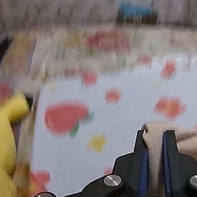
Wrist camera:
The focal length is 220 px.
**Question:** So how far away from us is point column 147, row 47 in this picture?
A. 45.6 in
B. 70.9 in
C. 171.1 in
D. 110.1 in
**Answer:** A.

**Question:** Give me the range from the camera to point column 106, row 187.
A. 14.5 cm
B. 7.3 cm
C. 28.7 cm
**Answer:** B.

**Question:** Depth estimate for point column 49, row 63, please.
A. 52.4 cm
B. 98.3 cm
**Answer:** B.

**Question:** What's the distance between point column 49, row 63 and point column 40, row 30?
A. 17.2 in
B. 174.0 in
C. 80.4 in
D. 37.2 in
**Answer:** A.

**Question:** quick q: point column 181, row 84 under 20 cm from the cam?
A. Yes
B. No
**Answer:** B.

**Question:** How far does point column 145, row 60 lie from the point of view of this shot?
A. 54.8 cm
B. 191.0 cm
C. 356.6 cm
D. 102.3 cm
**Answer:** D.

